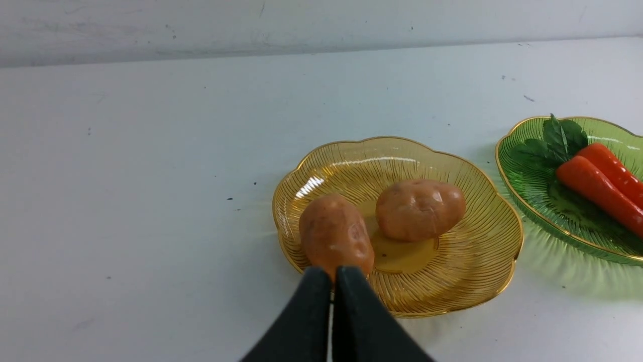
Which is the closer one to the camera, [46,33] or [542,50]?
[46,33]

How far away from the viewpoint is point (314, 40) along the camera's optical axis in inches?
30.04

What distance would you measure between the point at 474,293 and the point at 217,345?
225mm

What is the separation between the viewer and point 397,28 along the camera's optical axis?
30.78 inches

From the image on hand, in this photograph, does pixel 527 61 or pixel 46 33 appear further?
pixel 527 61

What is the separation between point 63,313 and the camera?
0.391m

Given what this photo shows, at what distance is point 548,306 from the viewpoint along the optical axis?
424 mm

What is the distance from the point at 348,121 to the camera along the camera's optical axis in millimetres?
628

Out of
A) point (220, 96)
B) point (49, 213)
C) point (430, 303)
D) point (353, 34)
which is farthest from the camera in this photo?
point (353, 34)

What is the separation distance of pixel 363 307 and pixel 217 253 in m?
0.378

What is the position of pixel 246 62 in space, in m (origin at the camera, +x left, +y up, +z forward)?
(0.124, 0.200, 0.732)

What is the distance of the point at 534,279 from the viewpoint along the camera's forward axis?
1.461ft

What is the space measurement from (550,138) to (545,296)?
0.219m

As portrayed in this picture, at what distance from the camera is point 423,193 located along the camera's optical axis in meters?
0.428

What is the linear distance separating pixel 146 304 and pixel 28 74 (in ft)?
1.523

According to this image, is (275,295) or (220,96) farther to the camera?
(220,96)

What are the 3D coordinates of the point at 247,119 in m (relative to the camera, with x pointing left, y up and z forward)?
(0.105, 0.092, 0.619)

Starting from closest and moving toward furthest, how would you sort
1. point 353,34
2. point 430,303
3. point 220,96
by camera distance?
1. point 430,303
2. point 220,96
3. point 353,34

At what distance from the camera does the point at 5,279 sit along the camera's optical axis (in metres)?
0.412

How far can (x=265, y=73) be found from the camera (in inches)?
28.02

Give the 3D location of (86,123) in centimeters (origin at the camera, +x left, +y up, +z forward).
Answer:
(30.6, 8.1, 58.8)

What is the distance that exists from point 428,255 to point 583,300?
0.149 metres

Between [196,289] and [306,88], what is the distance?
374 mm
